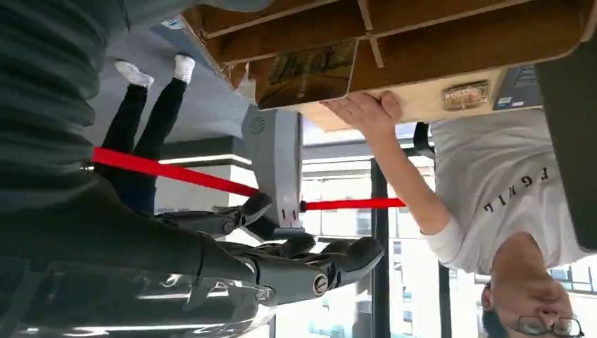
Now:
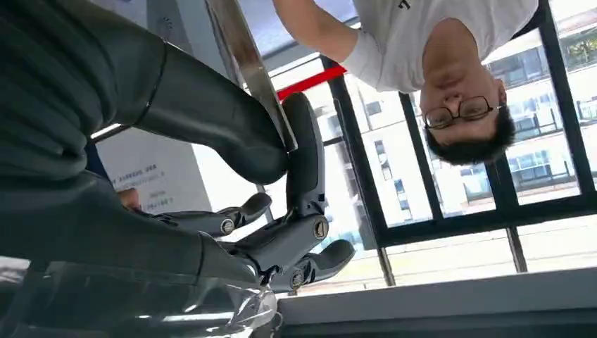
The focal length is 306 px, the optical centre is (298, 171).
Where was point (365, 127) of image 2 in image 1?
[393, 235]
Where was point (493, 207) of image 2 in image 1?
out of view
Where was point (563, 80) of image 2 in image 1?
out of view
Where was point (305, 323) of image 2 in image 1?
out of view
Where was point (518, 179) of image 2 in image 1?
out of view
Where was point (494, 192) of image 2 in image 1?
out of view
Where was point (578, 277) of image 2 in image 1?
out of view
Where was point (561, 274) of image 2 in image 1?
out of view
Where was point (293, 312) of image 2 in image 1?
out of view
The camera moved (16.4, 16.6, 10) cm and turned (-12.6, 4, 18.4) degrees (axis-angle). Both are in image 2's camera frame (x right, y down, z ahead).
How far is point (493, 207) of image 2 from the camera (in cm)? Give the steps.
In image 1: out of view, so can't triangulate
Estimated depth ≈ 311.8 cm
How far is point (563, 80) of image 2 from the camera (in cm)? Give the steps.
In image 1: out of view, so can't triangulate
Estimated depth ≈ 269.9 cm
